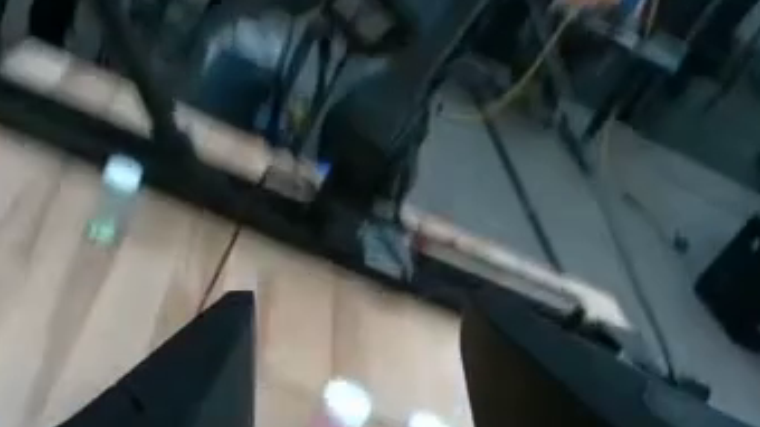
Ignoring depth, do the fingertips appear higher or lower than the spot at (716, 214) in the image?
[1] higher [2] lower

[2]

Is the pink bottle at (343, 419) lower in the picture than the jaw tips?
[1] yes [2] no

[1]

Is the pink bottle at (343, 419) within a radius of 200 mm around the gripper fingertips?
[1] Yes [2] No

[2]

